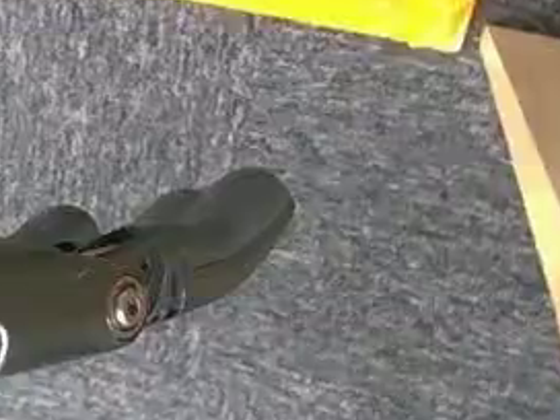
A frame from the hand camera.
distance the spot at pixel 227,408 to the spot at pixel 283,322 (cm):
10.0
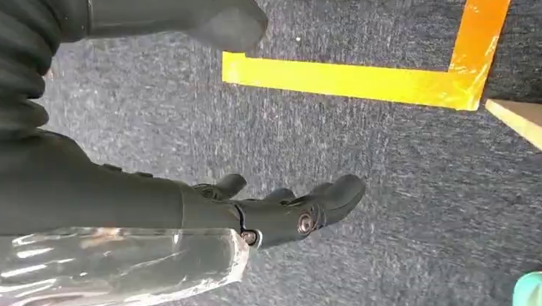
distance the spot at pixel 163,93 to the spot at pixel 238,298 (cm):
64.1
